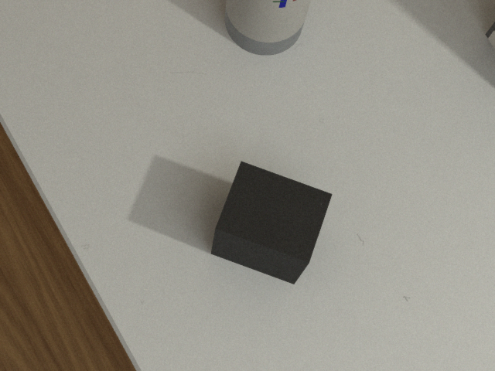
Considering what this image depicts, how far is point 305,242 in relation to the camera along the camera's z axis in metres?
0.361

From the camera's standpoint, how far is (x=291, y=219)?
36.4 centimetres

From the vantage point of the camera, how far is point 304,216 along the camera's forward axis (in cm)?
36.5

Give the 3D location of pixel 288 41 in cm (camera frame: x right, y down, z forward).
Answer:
(2.2, -7.8, 43.5)

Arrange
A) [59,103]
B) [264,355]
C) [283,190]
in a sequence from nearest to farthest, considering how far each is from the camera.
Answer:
1. [283,190]
2. [264,355]
3. [59,103]

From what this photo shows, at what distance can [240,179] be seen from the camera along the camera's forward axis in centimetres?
36.7

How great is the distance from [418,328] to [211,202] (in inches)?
4.81

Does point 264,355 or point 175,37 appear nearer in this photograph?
point 264,355

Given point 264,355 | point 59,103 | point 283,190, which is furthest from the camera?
point 59,103

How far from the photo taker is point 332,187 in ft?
1.385

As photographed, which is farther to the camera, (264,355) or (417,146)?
(417,146)

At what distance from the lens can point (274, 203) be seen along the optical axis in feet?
1.198

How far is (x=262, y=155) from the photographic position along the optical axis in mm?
424

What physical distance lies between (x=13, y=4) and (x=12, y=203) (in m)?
0.624

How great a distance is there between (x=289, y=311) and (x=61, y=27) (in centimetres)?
19.7

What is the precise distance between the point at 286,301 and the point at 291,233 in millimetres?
54

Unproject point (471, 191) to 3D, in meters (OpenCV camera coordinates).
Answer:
(0.119, 0.003, 0.428)

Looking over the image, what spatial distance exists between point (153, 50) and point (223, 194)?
9.0 centimetres

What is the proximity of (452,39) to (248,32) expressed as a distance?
121 millimetres

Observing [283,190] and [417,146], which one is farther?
[417,146]

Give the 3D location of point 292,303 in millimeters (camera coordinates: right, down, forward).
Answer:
(23, 59, 401)

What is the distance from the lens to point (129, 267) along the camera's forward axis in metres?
0.400

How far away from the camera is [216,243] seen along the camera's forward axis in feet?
1.251
